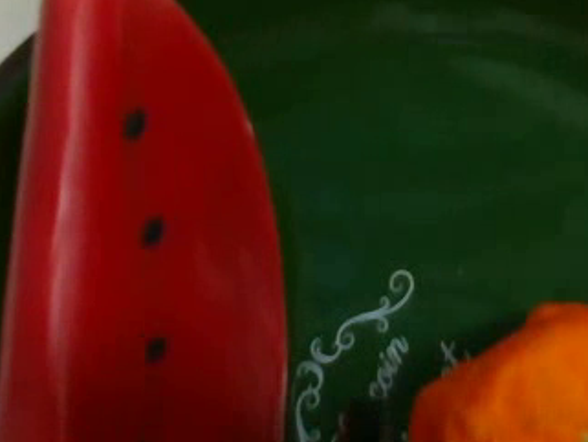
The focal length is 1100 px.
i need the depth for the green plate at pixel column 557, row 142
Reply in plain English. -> The distance from the camera to the green plate at pixel column 557, row 142 is 0.231 m.
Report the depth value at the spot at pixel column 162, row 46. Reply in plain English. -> The distance between the lens and the spot at pixel column 162, row 46 is 0.184 m.
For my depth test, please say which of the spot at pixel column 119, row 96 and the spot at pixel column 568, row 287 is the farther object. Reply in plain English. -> Ranking the spot at pixel column 119, row 96 and the spot at pixel column 568, row 287 by depth, the farther comes out as the spot at pixel column 568, row 287.
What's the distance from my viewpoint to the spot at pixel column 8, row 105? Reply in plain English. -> The depth of the spot at pixel column 8, row 105 is 0.224 m.
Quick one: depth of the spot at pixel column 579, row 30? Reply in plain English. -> Looking through the camera, the spot at pixel column 579, row 30 is about 0.225 m away.
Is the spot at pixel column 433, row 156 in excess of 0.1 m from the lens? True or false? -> True.
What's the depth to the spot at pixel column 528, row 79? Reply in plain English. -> Looking through the camera, the spot at pixel column 528, row 79 is about 0.232 m away.
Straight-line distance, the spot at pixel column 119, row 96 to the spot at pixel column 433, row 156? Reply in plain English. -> Measured in 3D, the distance from the spot at pixel column 119, row 96 to the spot at pixel column 433, row 156 is 0.084 m.
